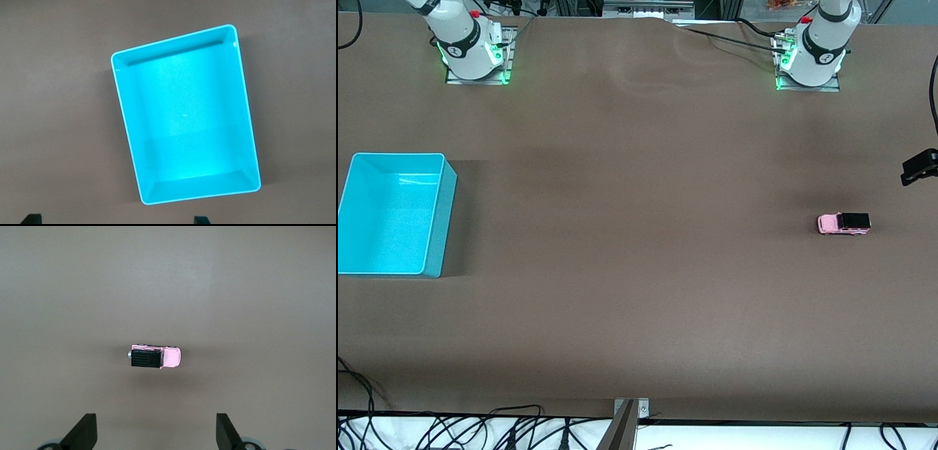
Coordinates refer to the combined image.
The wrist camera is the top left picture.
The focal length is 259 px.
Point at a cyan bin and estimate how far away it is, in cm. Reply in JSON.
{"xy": [189, 118], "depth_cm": 61.4}
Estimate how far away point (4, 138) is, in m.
0.71
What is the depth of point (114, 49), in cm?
62.2
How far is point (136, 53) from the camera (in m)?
0.55
